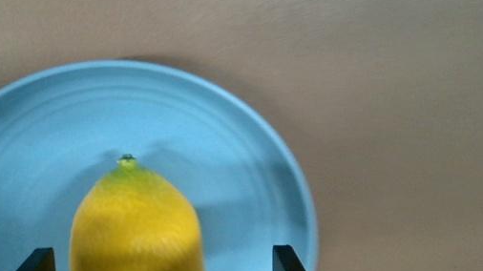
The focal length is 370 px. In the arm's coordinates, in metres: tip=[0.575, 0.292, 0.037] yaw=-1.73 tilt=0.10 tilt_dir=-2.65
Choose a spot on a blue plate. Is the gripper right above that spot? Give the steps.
Blue plate: at (1, 187)
Going straight down, the gripper lands at: (165, 251)
Offset right in the image: about -0.083 m
Offset up in the image: about 0.020 m
Image right, in the arm's axes = (cos(yaw), sin(yaw)) = (cos(-1.73), sin(-1.73)) = (-0.159, -0.987)
Image up, in the arm's axes = (-sin(yaw), cos(yaw)) = (0.987, -0.159)
Move = offset right * image right + offset up * image up = -0.083 * (-0.159, -0.987) + 0.020 * (0.987, -0.159) = (0.033, 0.079) m
Goal = tip + move = (0.575, 0.292) + (0.033, 0.079) = (0.608, 0.371) m
Distance to move = sqrt(0.033^2 + 0.079^2) = 0.086 m
Lined up (within 0.02 m)? 0.086 >= 0.02, so no
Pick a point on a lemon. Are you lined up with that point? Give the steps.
Lemon: at (136, 256)
Going straight down, the gripper lands at: (165, 251)
Offset right in the image: about -0.011 m
Offset up in the image: about 0.007 m
Image right, in the arm's axes = (cos(yaw), sin(yaw)) = (cos(-1.73), sin(-1.73)) = (-0.159, -0.987)
Image up, in the arm's axes = (-sin(yaw), cos(yaw)) = (0.987, -0.159)
Move = offset right * image right + offset up * image up = -0.011 * (-0.159, -0.987) + 0.007 * (0.987, -0.159) = (0.009, 0.010) m
Goal = tip + move = (0.575, 0.292) + (0.009, 0.010) = (0.584, 0.302) m
Distance to move = sqrt(0.009^2 + 0.010^2) = 0.013 m
Lined up (within 0.02 m)? 0.013 < 0.02, so yes
